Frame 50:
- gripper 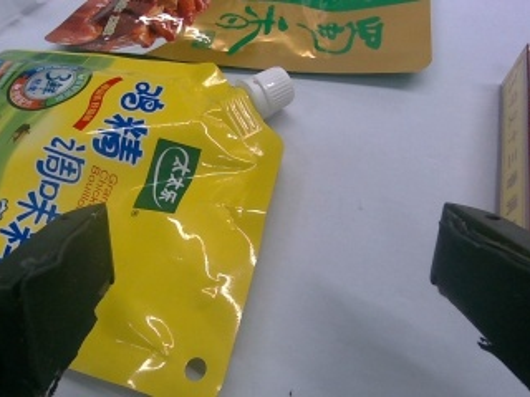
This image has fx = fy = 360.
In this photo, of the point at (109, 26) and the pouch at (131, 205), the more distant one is the point at (109, 26).
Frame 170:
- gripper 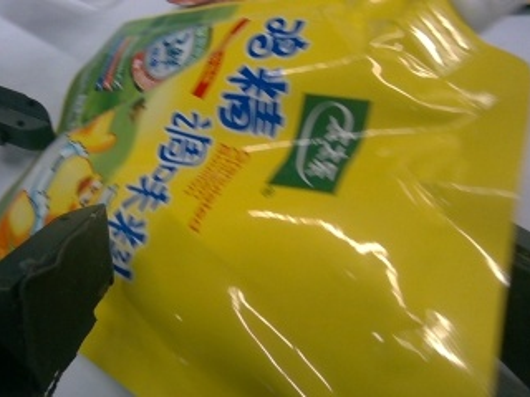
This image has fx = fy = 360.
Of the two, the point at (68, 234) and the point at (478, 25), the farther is the point at (478, 25).
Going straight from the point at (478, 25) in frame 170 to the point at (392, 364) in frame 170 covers 13.0 centimetres.
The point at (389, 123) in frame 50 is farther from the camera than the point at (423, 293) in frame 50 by 4.4 centimetres.
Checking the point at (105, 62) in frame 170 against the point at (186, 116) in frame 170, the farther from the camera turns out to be the point at (105, 62) in frame 170.
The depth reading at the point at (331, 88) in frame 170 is 9.5 centimetres.
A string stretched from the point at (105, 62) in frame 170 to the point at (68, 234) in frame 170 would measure 11.7 centimetres.
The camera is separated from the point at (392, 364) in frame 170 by 6.9 centimetres.
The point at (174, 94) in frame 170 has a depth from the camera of 11.1 centimetres.
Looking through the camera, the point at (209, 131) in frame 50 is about 15.4 centimetres away.
